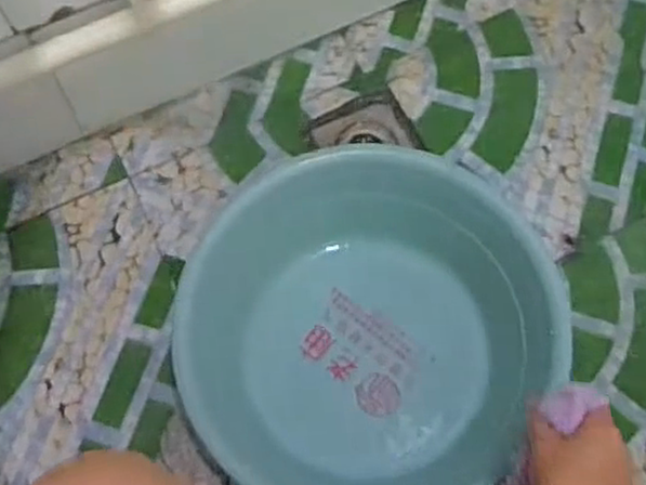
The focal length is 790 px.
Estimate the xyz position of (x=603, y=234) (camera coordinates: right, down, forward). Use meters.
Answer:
(0.308, -0.009, 0.864)

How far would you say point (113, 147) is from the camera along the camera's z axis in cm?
90.3

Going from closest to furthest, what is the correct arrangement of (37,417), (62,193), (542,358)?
(542,358) < (37,417) < (62,193)

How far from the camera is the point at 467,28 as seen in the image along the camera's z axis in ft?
3.13

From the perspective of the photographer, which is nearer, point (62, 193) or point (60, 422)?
point (60, 422)

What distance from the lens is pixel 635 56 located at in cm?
94.6

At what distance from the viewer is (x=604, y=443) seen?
565 millimetres

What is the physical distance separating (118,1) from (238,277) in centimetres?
27.5

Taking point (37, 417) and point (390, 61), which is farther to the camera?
point (390, 61)

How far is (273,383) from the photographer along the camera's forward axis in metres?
0.79

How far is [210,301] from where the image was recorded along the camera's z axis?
732 mm

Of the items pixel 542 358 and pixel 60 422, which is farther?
pixel 60 422

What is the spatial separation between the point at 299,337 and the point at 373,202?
0.16 meters

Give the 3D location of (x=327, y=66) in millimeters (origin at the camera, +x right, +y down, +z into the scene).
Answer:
(5, -205, 929)

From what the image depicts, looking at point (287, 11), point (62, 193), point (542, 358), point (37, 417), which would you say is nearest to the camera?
point (542, 358)

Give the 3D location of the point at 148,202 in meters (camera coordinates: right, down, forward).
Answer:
(-0.192, -0.043, 0.873)

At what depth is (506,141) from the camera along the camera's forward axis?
90.8 centimetres

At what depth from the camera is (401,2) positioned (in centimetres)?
97.5

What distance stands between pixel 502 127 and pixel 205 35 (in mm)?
410

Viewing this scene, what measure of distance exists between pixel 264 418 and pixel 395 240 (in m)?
0.23

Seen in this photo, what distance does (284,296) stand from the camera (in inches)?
31.77

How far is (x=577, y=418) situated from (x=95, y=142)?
0.61 meters

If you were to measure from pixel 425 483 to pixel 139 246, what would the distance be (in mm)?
390
